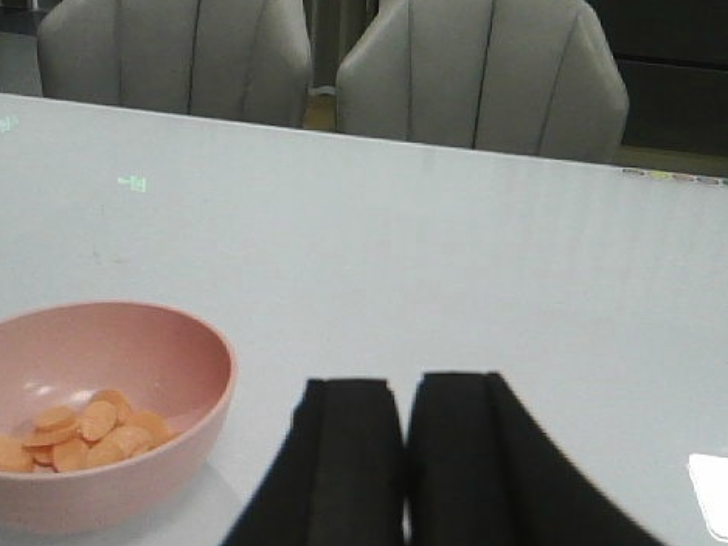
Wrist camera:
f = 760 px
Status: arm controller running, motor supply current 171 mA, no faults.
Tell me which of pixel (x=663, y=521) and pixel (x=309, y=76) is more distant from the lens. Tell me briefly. It would be pixel (x=309, y=76).
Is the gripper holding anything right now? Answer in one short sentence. No, the gripper does not appear to be holding anything.
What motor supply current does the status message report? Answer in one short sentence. The reported motor supply current is 171 mA.
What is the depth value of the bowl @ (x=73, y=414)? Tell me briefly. 38.9 centimeters, roughly.
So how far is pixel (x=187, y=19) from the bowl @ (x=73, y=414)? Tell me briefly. Approximately 112.8 centimeters.
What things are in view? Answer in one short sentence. There is a pink bowl of orange slices, a white table, grey chairs, a dark gripper and part of a white object at the right edge.
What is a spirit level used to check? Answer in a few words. Whether a surface is level or upright
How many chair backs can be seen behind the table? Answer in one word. Two
